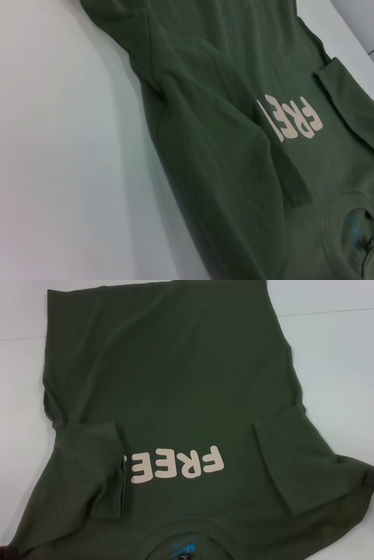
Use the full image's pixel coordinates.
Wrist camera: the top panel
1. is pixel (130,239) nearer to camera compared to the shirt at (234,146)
yes
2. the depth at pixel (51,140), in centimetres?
19.5
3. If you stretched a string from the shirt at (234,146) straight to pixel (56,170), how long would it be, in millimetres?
134
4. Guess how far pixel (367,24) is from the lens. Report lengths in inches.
34.9
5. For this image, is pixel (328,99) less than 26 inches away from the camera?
yes
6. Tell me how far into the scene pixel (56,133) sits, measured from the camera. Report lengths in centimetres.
19.9
